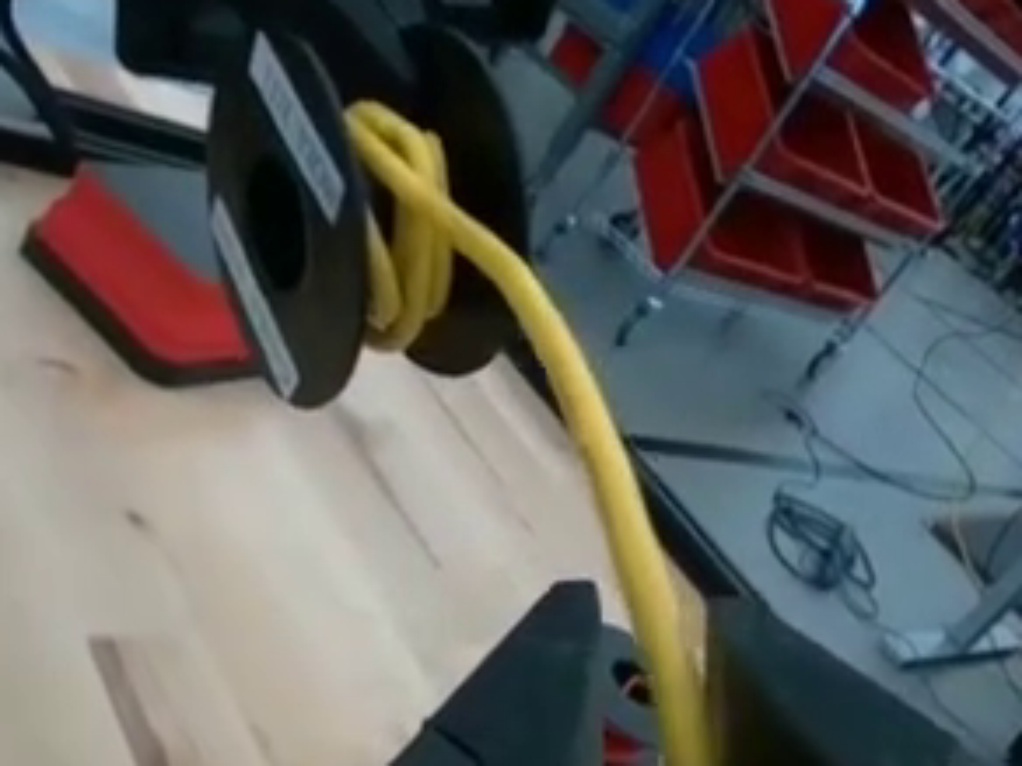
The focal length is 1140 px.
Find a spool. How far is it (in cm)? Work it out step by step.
Pixel: (285, 180)
Endpoints: (288, 36), (288, 400)
Apparent span = 400 - 36 = 364 px
Actual span ~ 6.6 cm
Depth = focal length * actual span / apparent span = 1140 * 6.6 / 364 = 20.7 cm
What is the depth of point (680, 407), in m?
3.114
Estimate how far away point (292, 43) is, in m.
0.204
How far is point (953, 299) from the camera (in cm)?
494.1
